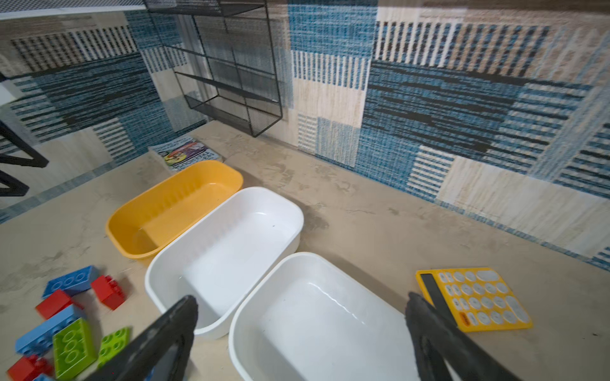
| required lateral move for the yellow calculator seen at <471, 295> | right |
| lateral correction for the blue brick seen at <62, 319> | left |
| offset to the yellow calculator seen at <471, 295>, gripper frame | right: 262mm / down: 199mm / forward: 159mm |
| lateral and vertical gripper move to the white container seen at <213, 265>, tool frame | left: 159mm / down: 210mm |
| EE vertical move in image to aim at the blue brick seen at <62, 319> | down |
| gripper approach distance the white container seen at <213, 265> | 232mm |
